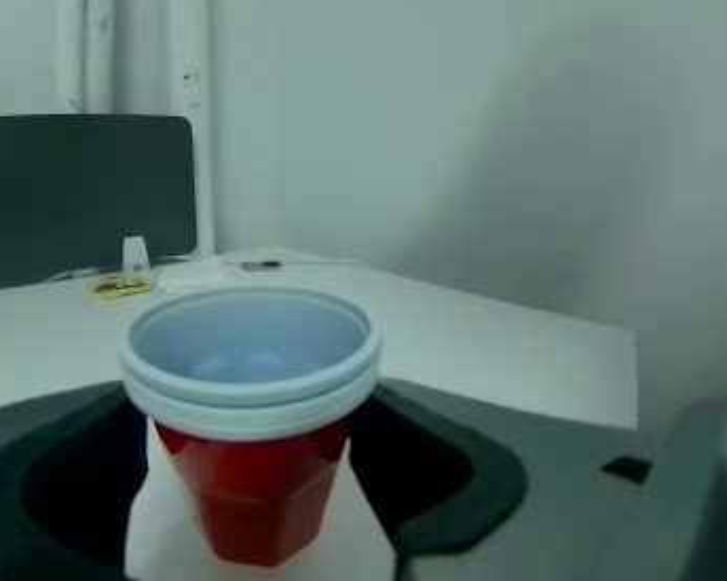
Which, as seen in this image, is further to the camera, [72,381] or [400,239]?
[400,239]

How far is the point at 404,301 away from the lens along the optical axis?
0.404 m

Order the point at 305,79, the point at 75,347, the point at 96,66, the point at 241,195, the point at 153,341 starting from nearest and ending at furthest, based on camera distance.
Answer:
the point at 153,341 < the point at 75,347 < the point at 96,66 < the point at 305,79 < the point at 241,195

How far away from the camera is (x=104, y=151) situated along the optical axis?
329 mm

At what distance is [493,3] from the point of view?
14.35 inches

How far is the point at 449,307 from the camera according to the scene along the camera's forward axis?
38.7 centimetres

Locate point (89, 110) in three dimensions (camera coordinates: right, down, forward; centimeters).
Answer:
(-41.7, -27.8, 32.5)

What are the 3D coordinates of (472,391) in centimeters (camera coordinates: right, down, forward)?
(7.9, 7.3, 24.0)

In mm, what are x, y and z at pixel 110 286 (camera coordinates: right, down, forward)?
(-328, 7, 338)

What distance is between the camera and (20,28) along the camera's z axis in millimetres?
214

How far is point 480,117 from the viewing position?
44.2 cm

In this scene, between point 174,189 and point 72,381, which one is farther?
point 174,189

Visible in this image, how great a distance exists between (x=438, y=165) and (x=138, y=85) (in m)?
0.578

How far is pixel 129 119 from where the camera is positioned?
1.125ft

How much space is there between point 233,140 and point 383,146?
35.3 cm

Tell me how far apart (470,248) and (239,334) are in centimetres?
47.2

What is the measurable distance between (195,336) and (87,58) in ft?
1.867

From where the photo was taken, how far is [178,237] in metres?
0.467

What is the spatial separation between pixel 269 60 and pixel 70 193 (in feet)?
1.895

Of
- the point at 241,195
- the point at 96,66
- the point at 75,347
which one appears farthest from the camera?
the point at 241,195

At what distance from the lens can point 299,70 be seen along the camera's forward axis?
23.45 inches

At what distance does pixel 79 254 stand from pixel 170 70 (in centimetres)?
37.0

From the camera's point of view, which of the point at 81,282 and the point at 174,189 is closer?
the point at 81,282
